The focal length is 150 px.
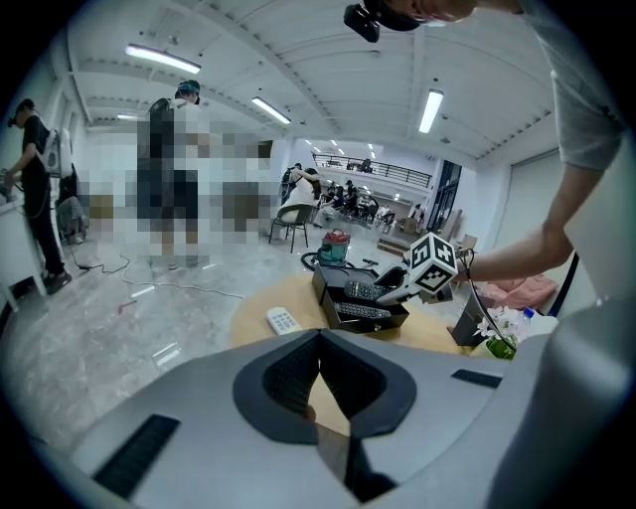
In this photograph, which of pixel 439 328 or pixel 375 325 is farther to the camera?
pixel 439 328

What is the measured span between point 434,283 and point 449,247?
8.0cm

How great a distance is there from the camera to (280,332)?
11.97 inches

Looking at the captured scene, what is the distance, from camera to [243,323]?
1.060 ft

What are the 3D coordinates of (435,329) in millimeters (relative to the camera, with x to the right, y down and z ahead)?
(417, 256, 414)

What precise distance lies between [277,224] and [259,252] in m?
0.529

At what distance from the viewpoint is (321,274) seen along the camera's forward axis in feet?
1.562

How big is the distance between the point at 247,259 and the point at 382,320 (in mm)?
1534

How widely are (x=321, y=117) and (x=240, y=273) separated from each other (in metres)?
3.700

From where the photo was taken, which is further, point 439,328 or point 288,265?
point 288,265

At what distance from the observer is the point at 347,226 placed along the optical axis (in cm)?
419.9

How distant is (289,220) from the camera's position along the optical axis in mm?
1964

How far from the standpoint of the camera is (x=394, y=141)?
2926 millimetres

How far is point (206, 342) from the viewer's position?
0.630 meters

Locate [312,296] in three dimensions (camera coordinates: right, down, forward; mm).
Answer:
(-13, 132, 483)

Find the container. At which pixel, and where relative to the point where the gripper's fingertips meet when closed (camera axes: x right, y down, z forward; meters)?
(329,292), offset (0.030, 0.053, 0.323)

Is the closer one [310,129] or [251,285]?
[251,285]

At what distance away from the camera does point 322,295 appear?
436 mm
